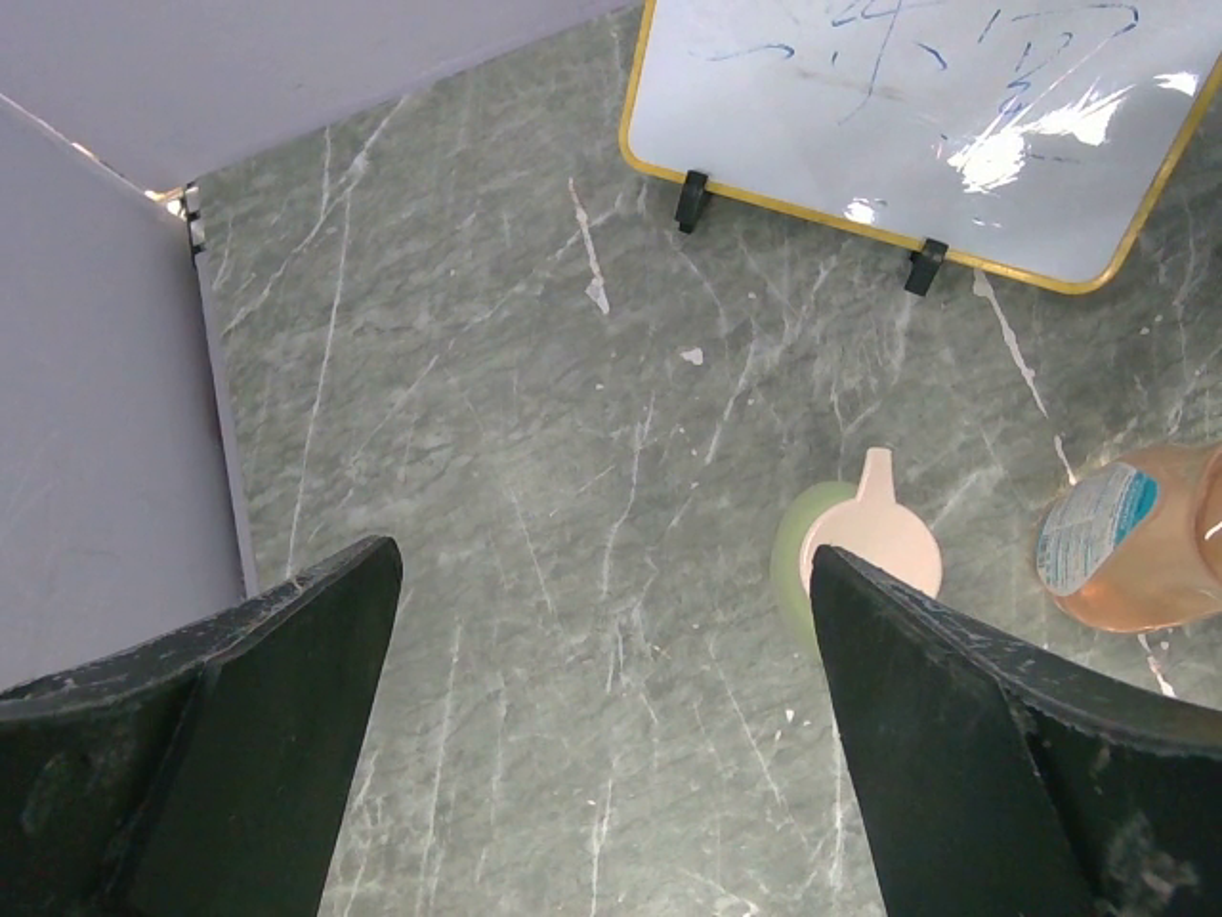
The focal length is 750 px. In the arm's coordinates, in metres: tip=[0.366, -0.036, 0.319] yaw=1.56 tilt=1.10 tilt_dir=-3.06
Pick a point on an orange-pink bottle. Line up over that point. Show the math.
Orange-pink bottle: pixel (1131, 543)
Where the gripper would land: (709, 606)
Gap right in the image ≈ 0.179 m
Gap up in the image ≈ 0.021 m
Image right, in the arm's axes = (cos(yaw), sin(yaw)) = (cos(1.56), sin(1.56)) = (0.011, 1.000)
Image up, in the arm's axes = (-sin(yaw), cos(yaw)) = (-1.000, 0.011)
Move = gap right × image right + gap up × image up = 0.179 × (0.011, 1.000) + 0.021 × (-1.000, 0.011) = (-0.019, 0.179) m
New position = tip + move = (0.366, -0.036) + (-0.019, 0.179) = (0.347, 0.143) m
Distance to move = √((-0.019)² + 0.179²) = 0.180 m
Lined up before the move (within 0.02 m)? 0.180 ≥ 0.02, so no
